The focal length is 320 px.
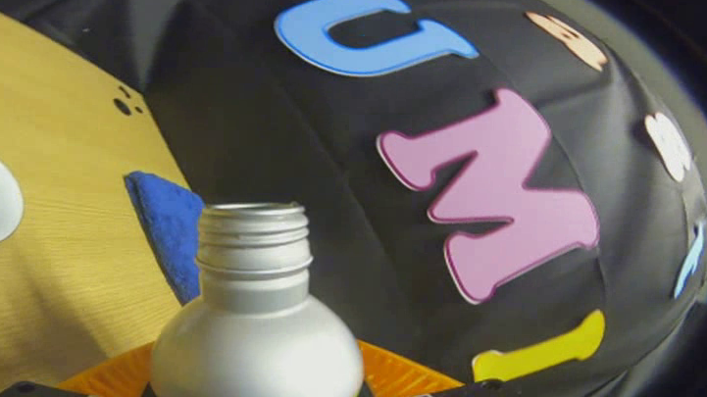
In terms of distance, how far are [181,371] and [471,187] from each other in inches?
21.42

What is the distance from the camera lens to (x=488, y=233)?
0.53m

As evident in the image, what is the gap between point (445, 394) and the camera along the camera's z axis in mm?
82

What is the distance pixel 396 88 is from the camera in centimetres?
58.0

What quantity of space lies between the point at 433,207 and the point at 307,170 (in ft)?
0.78

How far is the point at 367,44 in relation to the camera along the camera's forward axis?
23.10 inches

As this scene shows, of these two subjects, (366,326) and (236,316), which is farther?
(366,326)

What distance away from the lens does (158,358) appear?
73mm

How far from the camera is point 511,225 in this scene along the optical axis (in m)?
0.53

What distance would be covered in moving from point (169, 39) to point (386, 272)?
0.72 metres

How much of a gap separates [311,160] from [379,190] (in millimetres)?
139

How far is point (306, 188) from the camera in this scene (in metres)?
0.58

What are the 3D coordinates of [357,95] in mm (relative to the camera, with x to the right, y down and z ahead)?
(20, -219, 588)

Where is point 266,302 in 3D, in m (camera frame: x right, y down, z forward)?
(-0.023, 0.032, 0.081)

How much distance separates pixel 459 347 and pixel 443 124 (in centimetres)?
44.0

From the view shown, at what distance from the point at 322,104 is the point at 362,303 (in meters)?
0.42

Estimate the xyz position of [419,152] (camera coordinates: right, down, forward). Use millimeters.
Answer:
(119, -93, 561)

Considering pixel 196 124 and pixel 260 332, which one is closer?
pixel 260 332

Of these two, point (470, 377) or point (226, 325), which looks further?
point (470, 377)

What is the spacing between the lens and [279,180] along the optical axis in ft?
1.94

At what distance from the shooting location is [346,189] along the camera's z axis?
0.57 meters
